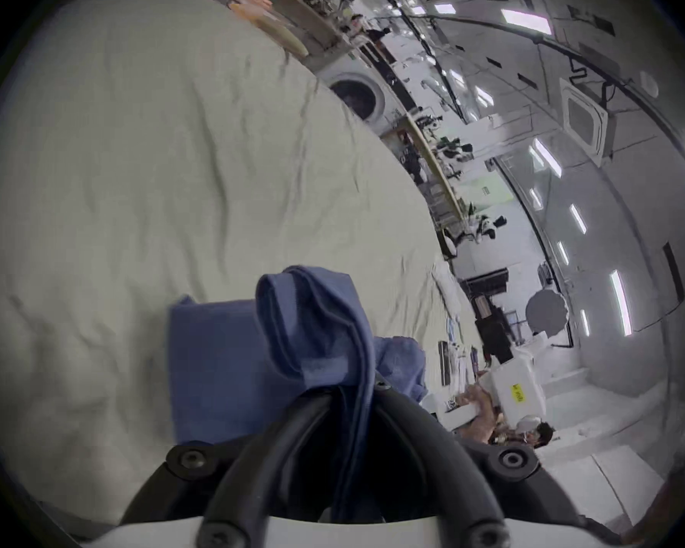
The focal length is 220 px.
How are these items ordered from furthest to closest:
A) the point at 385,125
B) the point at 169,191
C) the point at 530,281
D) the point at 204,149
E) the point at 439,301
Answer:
the point at 530,281
the point at 385,125
the point at 439,301
the point at 204,149
the point at 169,191

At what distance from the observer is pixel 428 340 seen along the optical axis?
0.61 meters

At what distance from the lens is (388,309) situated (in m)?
0.47

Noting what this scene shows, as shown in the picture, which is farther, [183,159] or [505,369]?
[505,369]

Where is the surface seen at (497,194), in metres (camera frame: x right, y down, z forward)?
(3.682, -1.909, 4.122)

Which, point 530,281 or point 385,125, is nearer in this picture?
point 385,125

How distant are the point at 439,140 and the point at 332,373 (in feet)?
20.76

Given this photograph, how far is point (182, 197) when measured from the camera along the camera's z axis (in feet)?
0.59

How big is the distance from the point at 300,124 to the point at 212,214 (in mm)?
323

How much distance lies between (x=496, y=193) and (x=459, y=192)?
0.93m

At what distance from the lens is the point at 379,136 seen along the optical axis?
1462mm

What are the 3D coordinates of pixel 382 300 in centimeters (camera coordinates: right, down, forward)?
(8.6, 5.7, 46.0)

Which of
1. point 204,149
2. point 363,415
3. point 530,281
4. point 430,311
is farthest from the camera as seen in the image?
point 530,281

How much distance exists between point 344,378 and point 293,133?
17.09 inches

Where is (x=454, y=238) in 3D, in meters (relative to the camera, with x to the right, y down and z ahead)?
(2.358, -0.742, 4.168)

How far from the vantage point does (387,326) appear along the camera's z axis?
447mm

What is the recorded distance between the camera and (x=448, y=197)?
194.6 cm

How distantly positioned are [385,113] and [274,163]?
4.417 ft

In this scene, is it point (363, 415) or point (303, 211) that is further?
point (303, 211)

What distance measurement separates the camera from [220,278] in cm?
20.0

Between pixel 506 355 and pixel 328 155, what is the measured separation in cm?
51.6

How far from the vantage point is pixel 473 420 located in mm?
263

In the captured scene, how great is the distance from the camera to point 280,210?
29.4 cm
